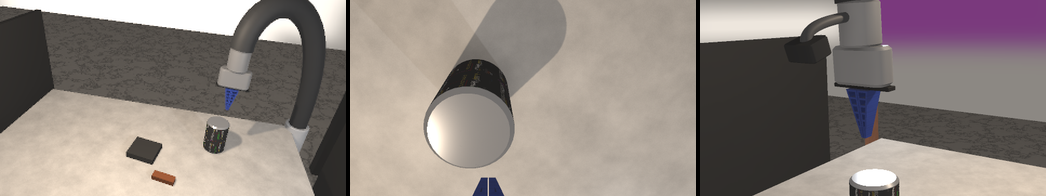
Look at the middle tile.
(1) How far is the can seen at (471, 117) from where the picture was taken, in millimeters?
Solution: 196 millimeters.
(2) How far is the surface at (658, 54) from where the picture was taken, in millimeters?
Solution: 313 millimeters.
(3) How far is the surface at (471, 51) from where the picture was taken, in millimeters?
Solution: 286 millimeters.
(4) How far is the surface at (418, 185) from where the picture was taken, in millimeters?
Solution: 342 millimeters.
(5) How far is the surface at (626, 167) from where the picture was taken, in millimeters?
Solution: 365 millimeters.
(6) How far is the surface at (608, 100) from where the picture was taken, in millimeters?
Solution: 327 millimeters.
